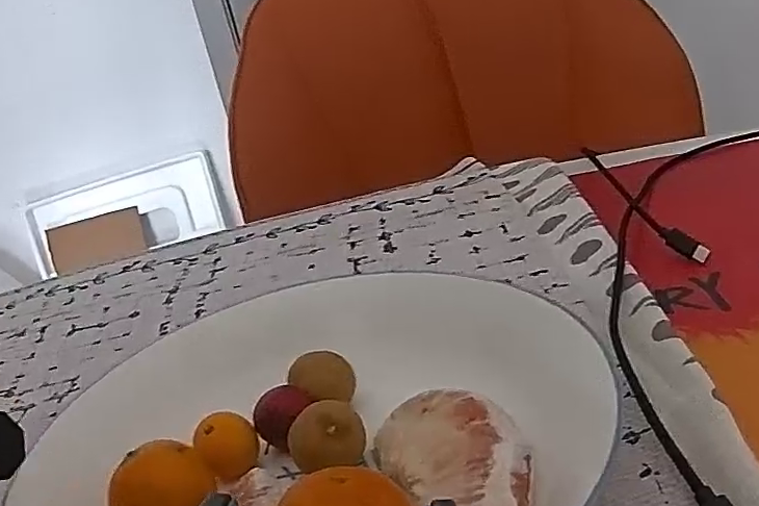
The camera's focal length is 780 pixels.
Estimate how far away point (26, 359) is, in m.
0.41
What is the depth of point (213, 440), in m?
0.25
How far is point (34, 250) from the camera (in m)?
1.71
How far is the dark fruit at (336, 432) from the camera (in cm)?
25.0
